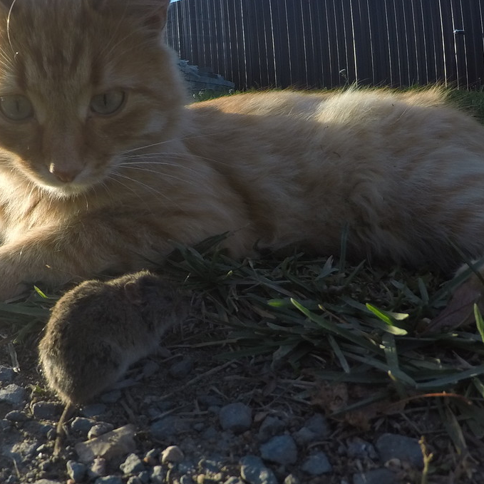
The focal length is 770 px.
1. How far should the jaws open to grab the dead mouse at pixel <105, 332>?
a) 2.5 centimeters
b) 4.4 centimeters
b
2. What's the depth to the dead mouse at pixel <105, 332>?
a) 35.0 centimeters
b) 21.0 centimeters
a
